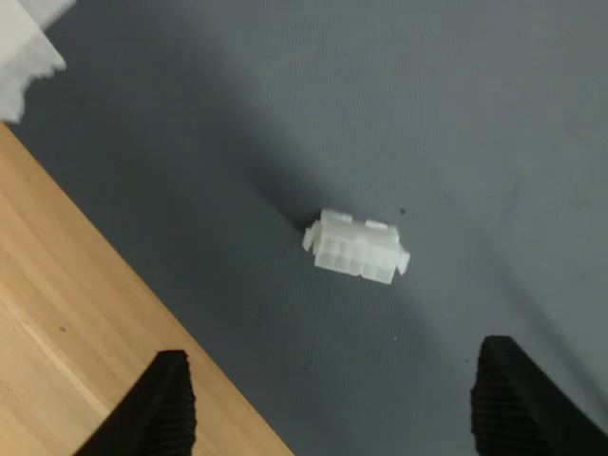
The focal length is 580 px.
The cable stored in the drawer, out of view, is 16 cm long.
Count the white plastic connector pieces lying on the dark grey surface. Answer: There is one white plastic connector piece.
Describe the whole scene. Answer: A small white plastic piece that looks like a connector housing lies on a dark grey surface. A light wooden strip runs diagonally across the lower left, and a torn-edged white piece sits in the upper left corner. Two dark, blurry gripper tips show at the bottom edge.
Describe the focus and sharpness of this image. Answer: Slightly soft, with low fine detail.
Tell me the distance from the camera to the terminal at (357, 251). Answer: ~16.3 cm
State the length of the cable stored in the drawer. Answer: The cable in the drawer is 16 cm long.
